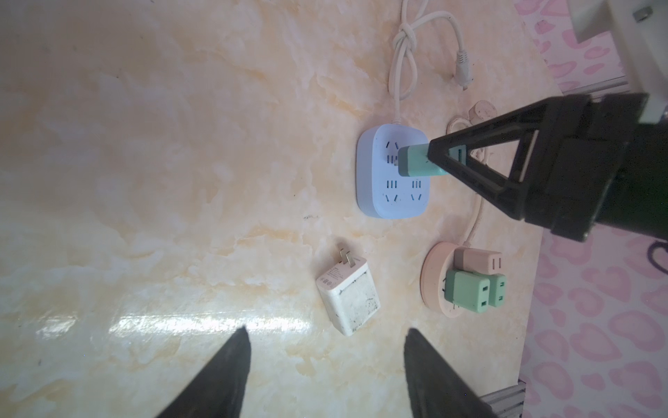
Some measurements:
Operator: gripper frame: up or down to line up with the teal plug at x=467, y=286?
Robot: down
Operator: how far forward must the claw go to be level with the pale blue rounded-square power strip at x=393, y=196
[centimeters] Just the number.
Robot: 17.4
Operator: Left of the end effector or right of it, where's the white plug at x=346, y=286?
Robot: right
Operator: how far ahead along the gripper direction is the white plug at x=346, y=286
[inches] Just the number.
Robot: 4.4
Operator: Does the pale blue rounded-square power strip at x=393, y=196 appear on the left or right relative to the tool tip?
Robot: right
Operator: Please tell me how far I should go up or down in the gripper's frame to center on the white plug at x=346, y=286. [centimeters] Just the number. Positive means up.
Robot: -8.1
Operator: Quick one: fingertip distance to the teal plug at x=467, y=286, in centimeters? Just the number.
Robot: 27.6
